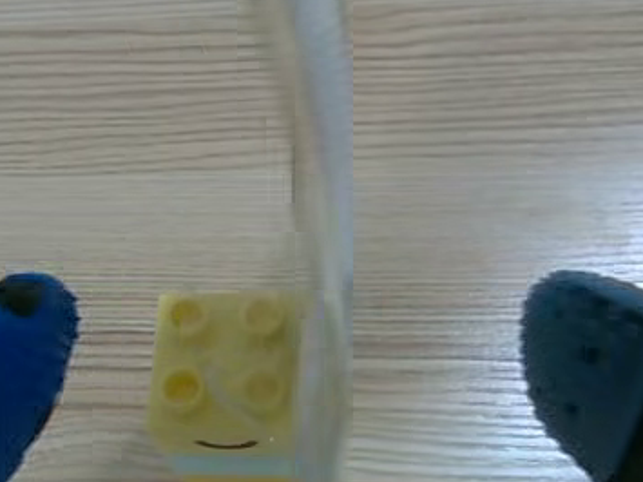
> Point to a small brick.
(223, 390)
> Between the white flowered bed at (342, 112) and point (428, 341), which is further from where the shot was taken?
No white flowered bed in view
